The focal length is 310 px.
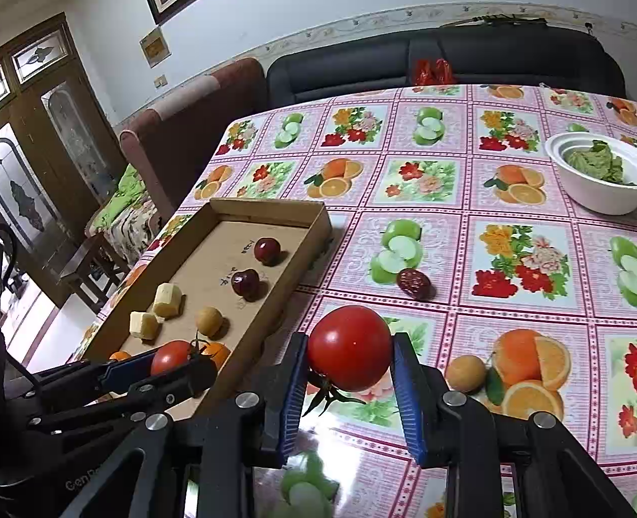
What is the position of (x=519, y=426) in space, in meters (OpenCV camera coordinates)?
(0.055, 0.047, 0.063)

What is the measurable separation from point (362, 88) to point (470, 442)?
154.5 centimetres

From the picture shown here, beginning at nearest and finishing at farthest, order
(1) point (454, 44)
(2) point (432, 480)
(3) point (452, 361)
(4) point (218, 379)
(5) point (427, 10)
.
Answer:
(2) point (432, 480) → (3) point (452, 361) → (4) point (218, 379) → (1) point (454, 44) → (5) point (427, 10)

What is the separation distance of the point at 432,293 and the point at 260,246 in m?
0.184

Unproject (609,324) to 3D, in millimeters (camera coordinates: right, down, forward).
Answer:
(232, 53, 161)

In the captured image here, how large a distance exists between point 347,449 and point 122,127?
354.7cm

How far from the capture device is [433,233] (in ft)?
0.969

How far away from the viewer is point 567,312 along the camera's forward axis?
0.614 feet

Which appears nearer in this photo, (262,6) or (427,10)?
(427,10)

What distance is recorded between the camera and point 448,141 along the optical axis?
39.2 centimetres

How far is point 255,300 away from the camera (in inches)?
12.02

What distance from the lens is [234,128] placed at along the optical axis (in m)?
0.599

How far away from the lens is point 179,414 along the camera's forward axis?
9.13 inches

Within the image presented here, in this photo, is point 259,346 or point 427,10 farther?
point 427,10

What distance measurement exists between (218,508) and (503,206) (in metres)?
0.344

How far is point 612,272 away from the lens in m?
0.187

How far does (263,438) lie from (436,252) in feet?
0.823

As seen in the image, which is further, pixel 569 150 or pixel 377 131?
pixel 377 131

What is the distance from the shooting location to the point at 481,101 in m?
0.397

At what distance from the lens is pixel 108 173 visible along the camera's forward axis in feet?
8.733

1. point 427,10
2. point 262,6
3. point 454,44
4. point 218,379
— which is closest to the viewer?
point 218,379

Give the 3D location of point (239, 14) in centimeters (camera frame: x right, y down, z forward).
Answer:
(-55.2, -155.5, 147.5)

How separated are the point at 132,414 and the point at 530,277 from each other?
0.964ft
